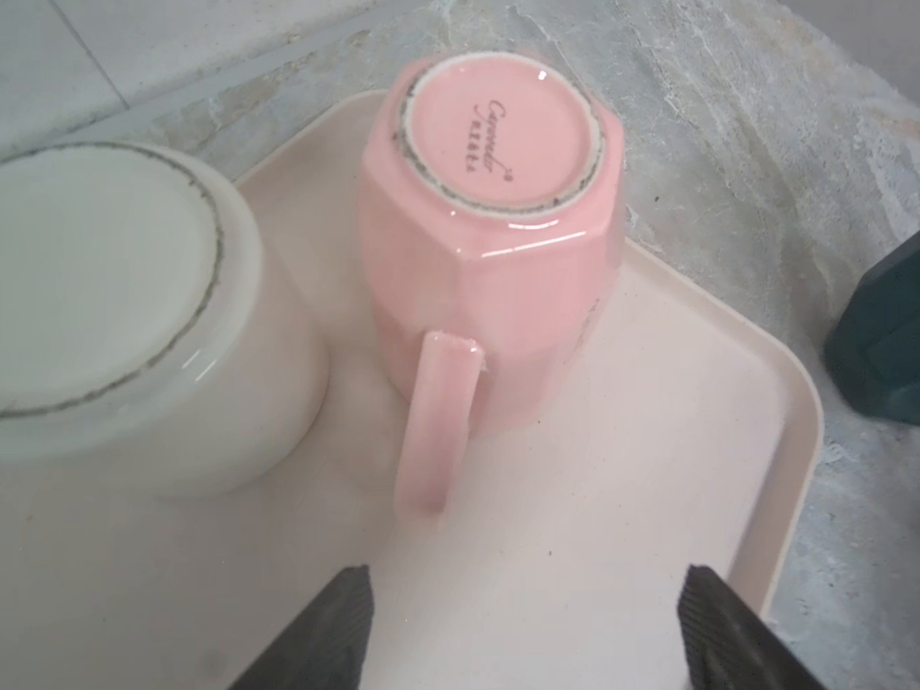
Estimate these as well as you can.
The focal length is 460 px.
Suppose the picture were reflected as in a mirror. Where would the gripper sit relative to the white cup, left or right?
left
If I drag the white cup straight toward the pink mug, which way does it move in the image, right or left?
right
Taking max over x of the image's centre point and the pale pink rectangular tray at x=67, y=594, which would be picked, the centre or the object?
the centre
